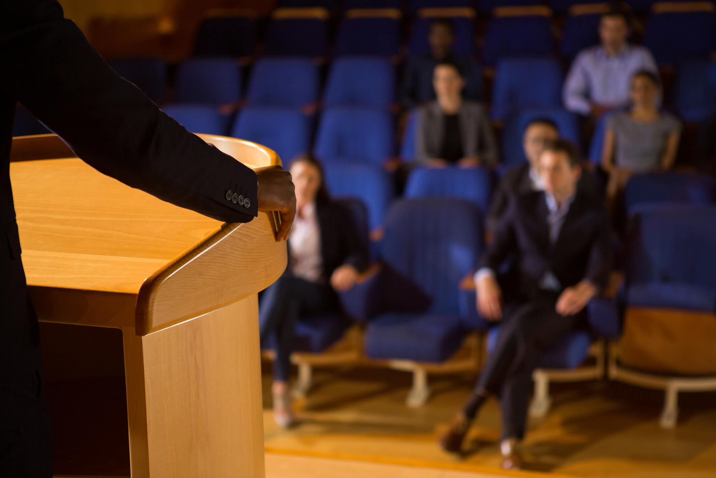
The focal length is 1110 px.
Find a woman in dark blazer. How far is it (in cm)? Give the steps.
Position in the image: (308, 272)
Edges: (275, 421), (318, 163)
Size in pixels = sqrt((318 - 275)**2 + (421 - 163)**2) = 262 px
Real size ~ 113.8 cm
Depth = focal length * real size / size in pixels = 1110 * 113.8 / 262 = 482.1 cm
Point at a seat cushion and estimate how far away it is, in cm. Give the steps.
Position in the image: (558, 351)
Edges: (487, 344), (588, 353)
Size in pixels = sqrt((588 - 487)**2 + (353 - 344)**2) = 101 px
Real size ~ 39.8 cm
Depth = focal length * real size / size in pixels = 1110 * 39.8 / 101 = 437.4 cm
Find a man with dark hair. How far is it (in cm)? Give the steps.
Position in the image: (534, 289)
Edges: (503, 467), (574, 148)
Size in pixels = sqrt((574 - 503)**2 + (467 - 148)**2) = 327 px
Real size ~ 133.6 cm
Depth = focal length * real size / size in pixels = 1110 * 133.6 / 327 = 453.5 cm
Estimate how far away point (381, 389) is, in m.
4.82
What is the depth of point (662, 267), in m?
4.66
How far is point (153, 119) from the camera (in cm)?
222.5
